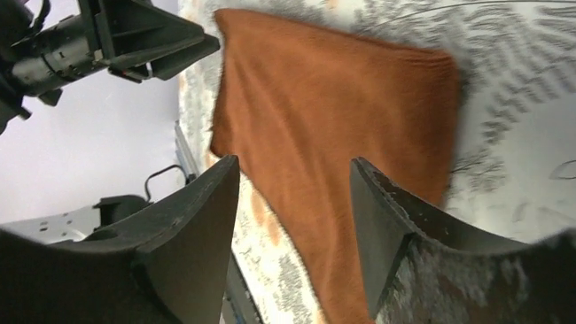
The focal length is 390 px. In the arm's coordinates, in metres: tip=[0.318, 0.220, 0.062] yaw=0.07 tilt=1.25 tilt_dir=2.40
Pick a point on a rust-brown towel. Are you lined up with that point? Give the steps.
Rust-brown towel: at (335, 96)
Going straight down, the gripper lands at: (393, 149)
Error right in the image ≈ -0.049 m
Error up in the image ≈ 0.020 m
Image right, in the arm's axes = (cos(yaw), sin(yaw)) = (cos(0.07), sin(0.07)) = (0.998, 0.070)
Image up, in the arm's axes = (-sin(yaw), cos(yaw)) = (-0.070, 0.998)
Move = error right * image right + error up * image up = -0.049 * (0.998, 0.070) + 0.020 * (-0.070, 0.998) = (-0.050, 0.017) m
Goal = tip + move = (0.318, 0.220) + (-0.050, 0.017) = (0.268, 0.237) m
Length of the move = sqrt((-0.050)^2 + 0.017^2) = 0.053 m
Lined up (within 0.02 m)? 0.053 >= 0.02, so no
